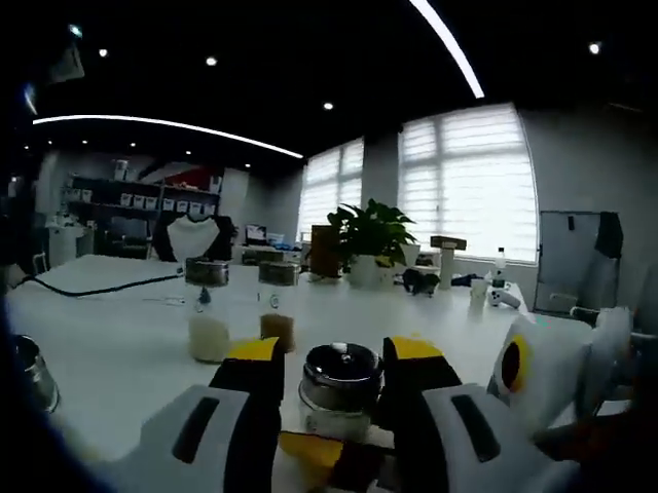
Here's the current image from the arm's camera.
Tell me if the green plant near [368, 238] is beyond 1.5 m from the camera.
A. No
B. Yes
A.
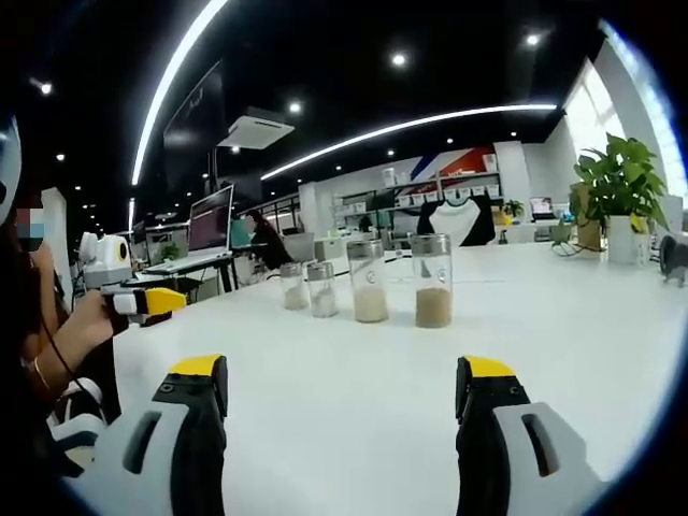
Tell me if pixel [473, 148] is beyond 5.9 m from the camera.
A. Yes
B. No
B.
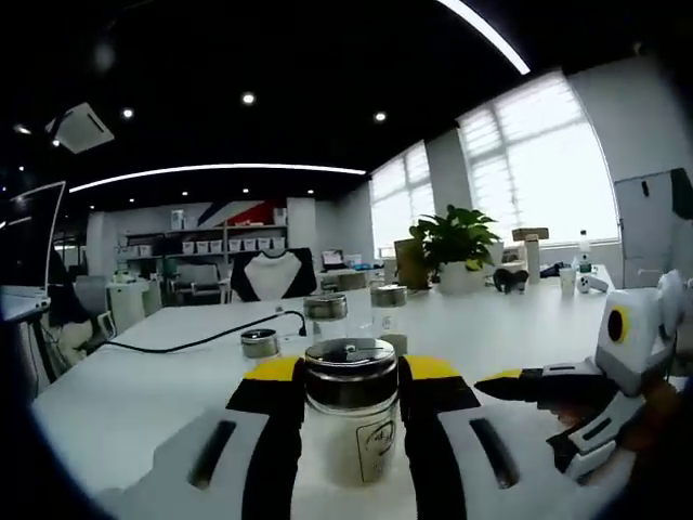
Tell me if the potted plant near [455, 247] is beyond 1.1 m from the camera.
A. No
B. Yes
A.
